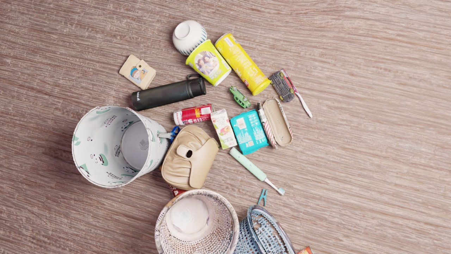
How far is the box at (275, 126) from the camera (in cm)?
103.2
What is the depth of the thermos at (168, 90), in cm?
109.4
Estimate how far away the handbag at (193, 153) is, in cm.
102.7
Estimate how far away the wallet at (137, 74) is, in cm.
113.0
